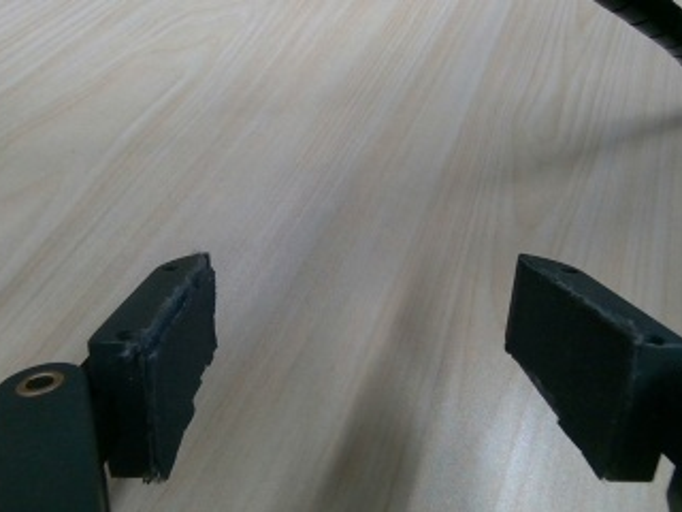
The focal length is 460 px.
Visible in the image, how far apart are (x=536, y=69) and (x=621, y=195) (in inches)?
3.19

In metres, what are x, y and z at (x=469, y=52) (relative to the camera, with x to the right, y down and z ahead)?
(0.064, -0.102, 0.234)

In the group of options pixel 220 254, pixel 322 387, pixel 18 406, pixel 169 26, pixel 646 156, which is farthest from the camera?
pixel 169 26

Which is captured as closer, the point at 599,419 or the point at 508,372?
the point at 599,419

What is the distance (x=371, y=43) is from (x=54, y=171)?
0.157 meters

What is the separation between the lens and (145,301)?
7.7 cm

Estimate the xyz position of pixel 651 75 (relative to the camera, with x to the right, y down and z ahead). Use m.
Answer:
(0.155, -0.090, 0.236)

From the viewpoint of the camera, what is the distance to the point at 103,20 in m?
0.225

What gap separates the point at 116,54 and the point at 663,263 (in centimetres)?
24.7

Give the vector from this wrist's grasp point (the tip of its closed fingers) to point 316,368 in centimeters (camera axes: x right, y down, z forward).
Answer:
(-1.2, 2.6, 2.6)

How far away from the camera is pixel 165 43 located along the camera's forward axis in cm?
21.9

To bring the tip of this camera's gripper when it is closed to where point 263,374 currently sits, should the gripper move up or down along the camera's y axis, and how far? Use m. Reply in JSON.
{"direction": "down", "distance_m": 0.028}

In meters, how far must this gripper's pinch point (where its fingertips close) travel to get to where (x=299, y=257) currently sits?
0.051

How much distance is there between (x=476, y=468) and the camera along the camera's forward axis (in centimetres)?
12.8

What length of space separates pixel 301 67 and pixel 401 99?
0.050 metres

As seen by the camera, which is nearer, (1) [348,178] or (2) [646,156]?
(1) [348,178]

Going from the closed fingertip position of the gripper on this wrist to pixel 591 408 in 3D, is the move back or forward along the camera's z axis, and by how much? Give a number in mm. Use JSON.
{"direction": "back", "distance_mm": 36}

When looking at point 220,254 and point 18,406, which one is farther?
point 220,254

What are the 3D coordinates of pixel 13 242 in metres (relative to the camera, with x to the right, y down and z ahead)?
(-0.112, -0.005, 0.153)

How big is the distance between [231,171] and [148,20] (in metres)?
0.113

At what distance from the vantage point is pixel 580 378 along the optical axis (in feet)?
0.263

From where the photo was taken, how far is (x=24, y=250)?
15.2 centimetres

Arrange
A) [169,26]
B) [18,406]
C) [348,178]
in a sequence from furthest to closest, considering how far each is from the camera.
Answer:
[169,26] → [348,178] → [18,406]

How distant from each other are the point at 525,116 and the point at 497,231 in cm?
7.0

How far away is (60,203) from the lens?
0.536 ft

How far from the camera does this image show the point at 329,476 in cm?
12.4

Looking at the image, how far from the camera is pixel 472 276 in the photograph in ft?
0.532
